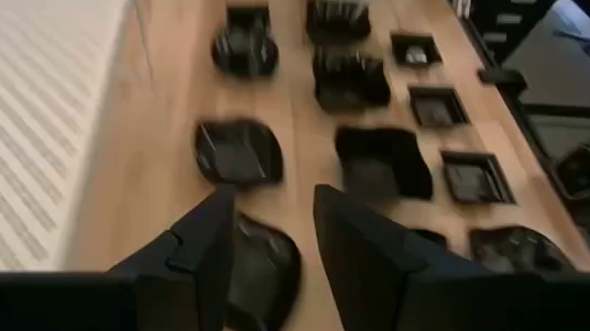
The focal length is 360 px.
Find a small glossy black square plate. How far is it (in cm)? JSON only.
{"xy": [476, 179], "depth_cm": 37.2}
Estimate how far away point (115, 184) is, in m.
0.354
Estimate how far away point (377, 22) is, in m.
0.540
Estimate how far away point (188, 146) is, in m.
0.386
